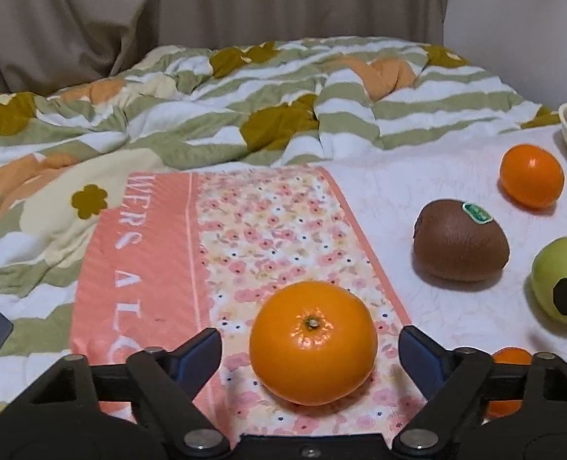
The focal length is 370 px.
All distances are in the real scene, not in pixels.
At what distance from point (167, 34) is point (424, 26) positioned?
99.9 cm

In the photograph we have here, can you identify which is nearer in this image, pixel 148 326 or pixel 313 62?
pixel 148 326

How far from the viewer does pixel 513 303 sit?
19.2cm

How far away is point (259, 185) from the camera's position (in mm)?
287

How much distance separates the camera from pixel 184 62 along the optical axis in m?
0.968

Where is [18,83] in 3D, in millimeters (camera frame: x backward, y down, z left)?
(-935, -511, 915)

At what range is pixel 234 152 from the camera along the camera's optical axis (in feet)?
2.134

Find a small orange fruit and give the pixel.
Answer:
(512, 356)

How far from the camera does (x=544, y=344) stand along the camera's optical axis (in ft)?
0.555

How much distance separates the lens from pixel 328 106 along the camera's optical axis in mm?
675

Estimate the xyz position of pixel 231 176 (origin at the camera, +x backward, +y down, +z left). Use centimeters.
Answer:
(-31.5, -4.6, 4.6)

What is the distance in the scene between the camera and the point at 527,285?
200mm

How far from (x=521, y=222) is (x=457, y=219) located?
0.097 meters

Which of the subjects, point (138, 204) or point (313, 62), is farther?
point (313, 62)

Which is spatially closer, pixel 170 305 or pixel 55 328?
pixel 170 305

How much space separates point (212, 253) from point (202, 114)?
57.3cm

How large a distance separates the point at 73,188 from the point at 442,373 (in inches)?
24.92

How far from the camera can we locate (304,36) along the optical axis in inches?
49.81
